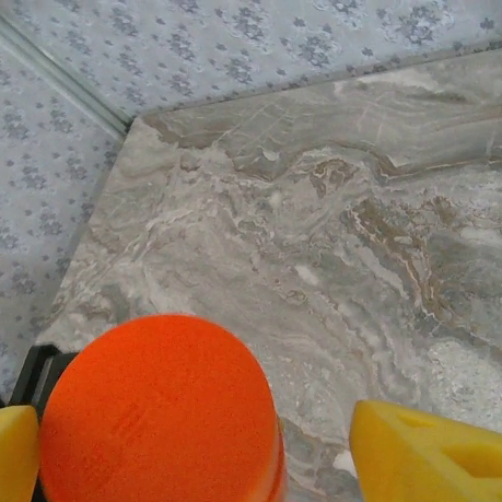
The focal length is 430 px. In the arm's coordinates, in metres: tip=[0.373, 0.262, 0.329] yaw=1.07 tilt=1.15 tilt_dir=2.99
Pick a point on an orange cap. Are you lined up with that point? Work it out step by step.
Orange cap: at (161, 429)
Spot straight below the gripper: (195, 424)
Gap right in the picture ≈ 0.002 m
Gap up in the picture ≈ -0.004 m
Picture right, in the arm's axes = (cos(yaw), sin(yaw)) = (cos(1.07), sin(1.07)) = (0.480, 0.877)
Picture up, in the arm's axes = (-sin(yaw), cos(yaw)) = (-0.877, 0.480)
Move = gap right * picture right + gap up * picture up = 0.002 * (0.480, 0.877) + (-0.004) * (-0.877, 0.480) = (0.004, 0.000) m
New position = tip + move = (0.373, 0.262) + (0.004, 0.000) = (0.377, 0.262) m
Distance to move = sqrt(0.004^2 + 0.000^2) = 0.004 m
Lined up (within 0.02 m)? 0.004 < 0.02, so yes
